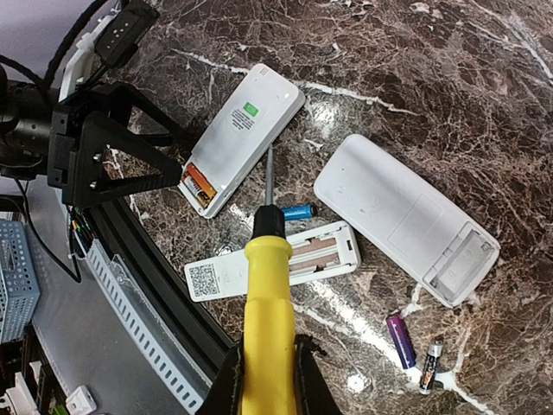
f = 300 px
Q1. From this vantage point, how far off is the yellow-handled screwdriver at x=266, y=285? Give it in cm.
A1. 9.8 centimeters

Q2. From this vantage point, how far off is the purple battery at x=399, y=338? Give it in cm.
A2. 17.8 centimeters

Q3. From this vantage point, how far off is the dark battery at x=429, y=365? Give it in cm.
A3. 16.7 centimeters

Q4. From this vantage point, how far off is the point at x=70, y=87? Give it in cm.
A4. 17.4 centimeters

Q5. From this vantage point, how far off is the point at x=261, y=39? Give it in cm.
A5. 25.0 centimeters

